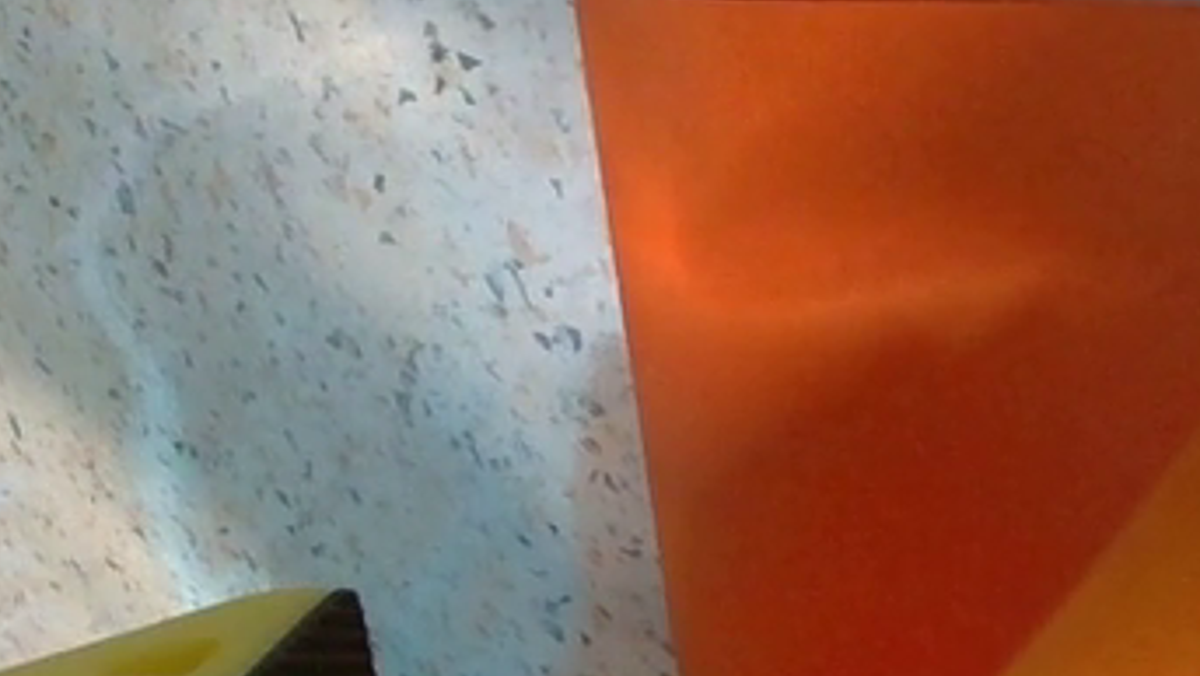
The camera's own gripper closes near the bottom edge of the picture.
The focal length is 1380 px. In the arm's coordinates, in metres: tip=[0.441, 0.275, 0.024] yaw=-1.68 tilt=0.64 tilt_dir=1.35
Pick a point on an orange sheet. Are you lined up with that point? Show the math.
Orange sheet: pixel (960, 253)
Spot straight below the gripper: (898, 559)
Offset right in the picture ≈ 0.004 m
Offset up in the picture ≈ 0.028 m
Picture right, in the arm's axes = (cos(yaw), sin(yaw)) = (cos(-1.68), sin(-1.68)) = (-0.109, -0.994)
Picture up, in the arm's axes = (-sin(yaw), cos(yaw)) = (0.994, -0.109)
Move = offset right × picture right + offset up × picture up = 0.004 × (-0.109, -0.994) + 0.028 × (0.994, -0.109) = (0.027, -0.007) m
Target = tip + move = (0.441, 0.275) + (0.027, -0.007) = (0.468, 0.268) m
Distance to move = √(0.027² + (-0.007)²) = 0.028 m
Lined up (within 0.02 m)? 0.028 ≥ 0.02, so no
